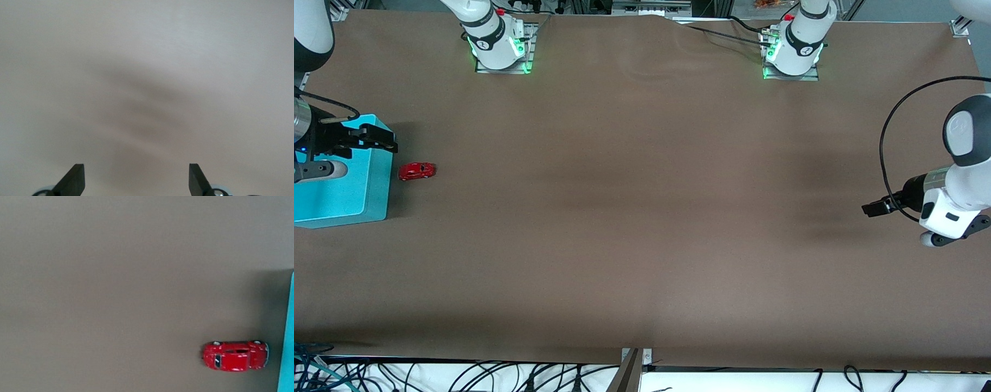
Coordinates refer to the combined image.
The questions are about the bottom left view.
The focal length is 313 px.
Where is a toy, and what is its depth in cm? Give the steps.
Pixel: (235, 356)
Edge pixels: (201, 356), (267, 355)
Size in pixels = sqrt((267 - 201)^2 + (356 - 355)^2) = 66 px
Actual size ≈ 10.9 cm
Distance from the camera = focal length * actual size / size in pixels = 313 * 10.9 / 66 = 51.7 cm
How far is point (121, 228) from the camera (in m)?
0.479
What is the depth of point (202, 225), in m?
0.475
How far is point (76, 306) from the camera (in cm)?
51.8
